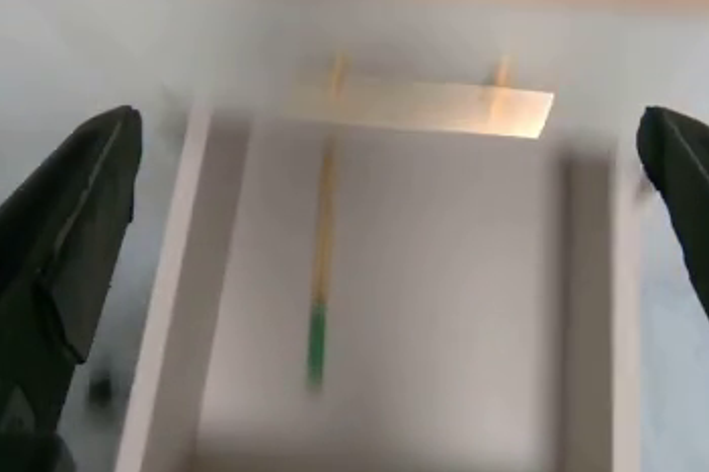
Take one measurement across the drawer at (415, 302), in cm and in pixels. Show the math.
Physical size: about 34.6 cm
Edges: (152, 297), (634, 307)
Apparent size = sqrt((634 - 152)^2 + (307 - 297)^2) = 482 px
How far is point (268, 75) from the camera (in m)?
0.360
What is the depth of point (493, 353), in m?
0.593
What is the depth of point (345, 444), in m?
0.575
